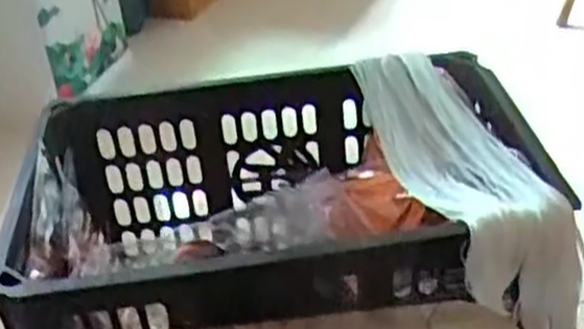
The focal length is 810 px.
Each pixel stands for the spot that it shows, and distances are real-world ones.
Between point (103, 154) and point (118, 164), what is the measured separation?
1.9 cm

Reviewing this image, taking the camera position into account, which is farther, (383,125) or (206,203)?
(206,203)

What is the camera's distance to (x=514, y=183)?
657 millimetres

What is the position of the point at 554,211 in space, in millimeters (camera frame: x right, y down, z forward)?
(192, 34, 591)

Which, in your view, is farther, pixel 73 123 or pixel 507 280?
pixel 73 123

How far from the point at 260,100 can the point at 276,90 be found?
2.2cm

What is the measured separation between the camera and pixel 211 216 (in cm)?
92.1

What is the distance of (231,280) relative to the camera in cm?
61.2

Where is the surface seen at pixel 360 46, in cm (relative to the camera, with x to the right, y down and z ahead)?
(20.3, -34.6, 239.3)

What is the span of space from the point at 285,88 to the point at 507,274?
1.052 ft

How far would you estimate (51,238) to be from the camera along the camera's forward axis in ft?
2.50

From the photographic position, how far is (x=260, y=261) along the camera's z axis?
0.60m

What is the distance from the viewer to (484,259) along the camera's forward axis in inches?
24.42

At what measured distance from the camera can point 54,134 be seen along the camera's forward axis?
83.3 centimetres

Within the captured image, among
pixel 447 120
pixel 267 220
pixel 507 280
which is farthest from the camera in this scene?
pixel 267 220

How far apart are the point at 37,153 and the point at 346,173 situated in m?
0.32

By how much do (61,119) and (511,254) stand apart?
46.9 centimetres

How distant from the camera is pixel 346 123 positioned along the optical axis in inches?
34.57

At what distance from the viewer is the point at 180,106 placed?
2.753ft

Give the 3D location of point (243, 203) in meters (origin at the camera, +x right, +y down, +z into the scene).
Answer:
(-0.054, 0.044, 0.918)

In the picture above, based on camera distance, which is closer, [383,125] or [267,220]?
[383,125]

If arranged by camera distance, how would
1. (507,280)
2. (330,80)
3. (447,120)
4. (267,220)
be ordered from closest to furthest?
(507,280)
(447,120)
(330,80)
(267,220)

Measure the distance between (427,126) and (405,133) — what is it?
2.2cm
